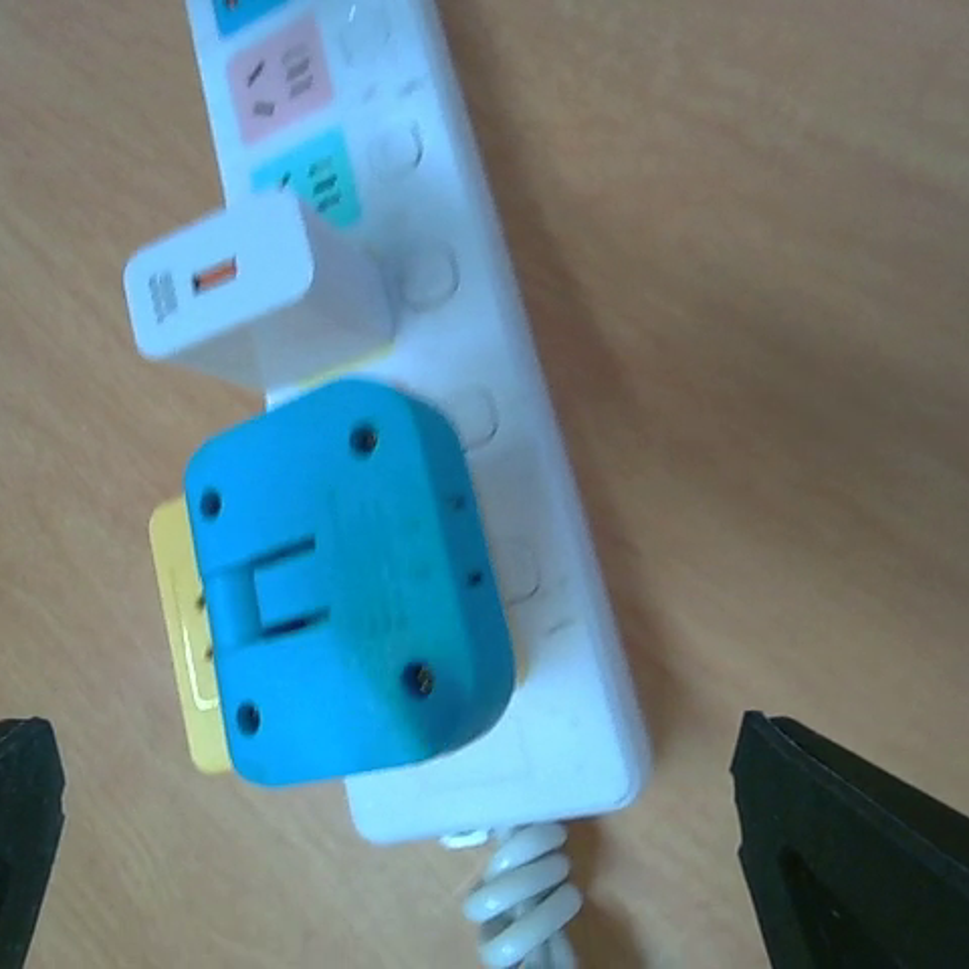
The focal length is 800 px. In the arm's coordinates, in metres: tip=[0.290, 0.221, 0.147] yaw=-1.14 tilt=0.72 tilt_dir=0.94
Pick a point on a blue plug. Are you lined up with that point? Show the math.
Blue plug: at (362, 644)
Where the gripper would land if lowered straight down: (467, 729)
Offset right in the picture ~ -0.017 m
Offset up in the picture ~ 0.012 m
Picture right, in the arm's axes = (cos(yaw), sin(yaw)) = (cos(-1.14), sin(-1.14)) = (0.418, -0.909)
Picture up, in the arm's axes = (-sin(yaw), cos(yaw)) = (0.909, 0.418)
Move = offset right * picture right + offset up * picture up = -0.017 * (0.418, -0.909) + 0.012 * (0.909, 0.418) = (0.004, 0.020) m
New position = tip + move = (0.290, 0.221) + (0.004, 0.020) = (0.294, 0.241) m
Length of the move = sqrt(0.004**2 + 0.020**2) = 0.02040 m
Lined up (within 0.02 m)? 0.02040 >= 0.02, so no
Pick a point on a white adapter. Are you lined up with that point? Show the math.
White adapter: at (259, 297)
Where the gripper would land if lowered straight down: (467, 729)
Offset right in the picture ~ -0.057 m
Offset up in the picture ~ 0.087 m
Picture right, in the arm's axes = (cos(yaw), sin(yaw)) = (cos(-1.14), sin(-1.14)) = (0.418, -0.909)
Picture up, in the arm's axes = (-sin(yaw), cos(yaw)) = (0.909, 0.418)
Move = offset right * picture right + offset up * picture up = -0.057 * (0.418, -0.909) + 0.087 * (0.909, 0.418) = (0.055, 0.088) m
New position = tip + move = (0.290, 0.221) + (0.055, 0.088) = (0.345, 0.309) m
Length of the move = sqrt(0.055**2 + 0.088**2) = 0.104 m
Lined up (within 0.02 m)? 0.104 >= 0.02, so no
